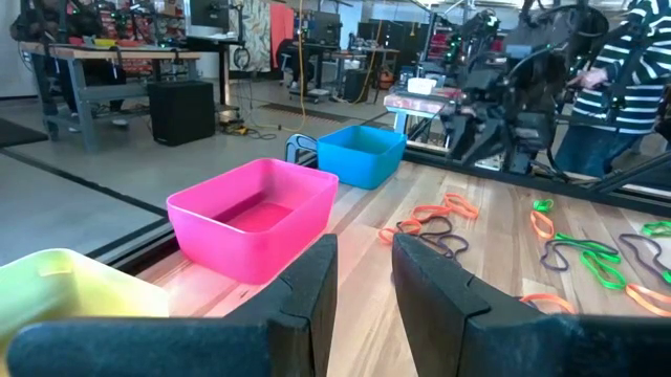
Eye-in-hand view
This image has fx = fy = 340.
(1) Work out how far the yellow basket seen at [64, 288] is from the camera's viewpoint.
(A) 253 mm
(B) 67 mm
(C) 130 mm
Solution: (A)
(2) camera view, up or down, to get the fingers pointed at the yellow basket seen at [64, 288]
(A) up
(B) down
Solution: (B)
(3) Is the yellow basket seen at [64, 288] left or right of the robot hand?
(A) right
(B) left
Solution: (B)
